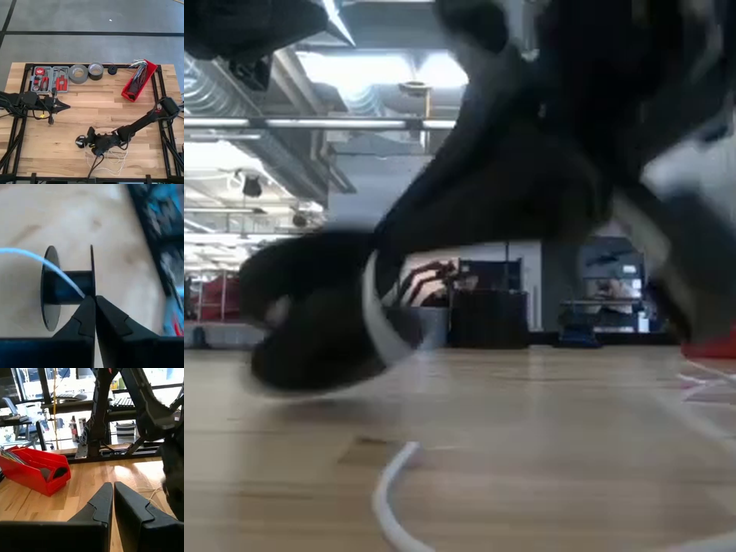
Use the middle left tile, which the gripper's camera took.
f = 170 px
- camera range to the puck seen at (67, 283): 122 mm
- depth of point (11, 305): 130 mm
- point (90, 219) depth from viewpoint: 251 mm
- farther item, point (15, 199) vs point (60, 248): point (60, 248)
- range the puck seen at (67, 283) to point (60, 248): 78 mm
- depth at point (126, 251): 347 mm
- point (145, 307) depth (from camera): 392 mm
